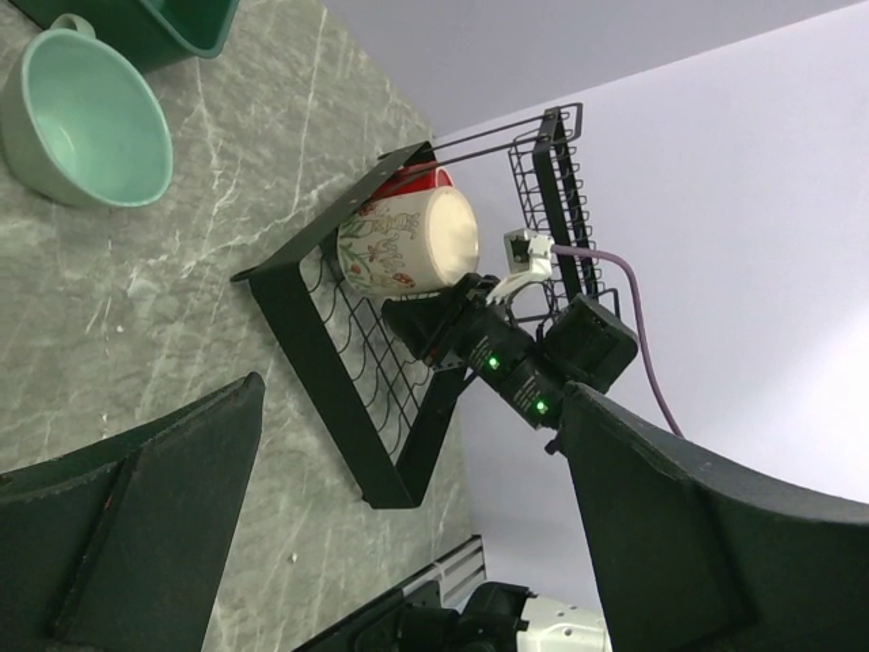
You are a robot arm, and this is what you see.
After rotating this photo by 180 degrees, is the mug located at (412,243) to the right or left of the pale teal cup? left
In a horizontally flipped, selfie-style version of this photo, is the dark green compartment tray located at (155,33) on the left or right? right
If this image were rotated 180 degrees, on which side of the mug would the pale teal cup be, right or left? right
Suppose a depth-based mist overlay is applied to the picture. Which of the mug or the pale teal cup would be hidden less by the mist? the pale teal cup
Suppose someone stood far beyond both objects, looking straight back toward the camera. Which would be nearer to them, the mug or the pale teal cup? the mug
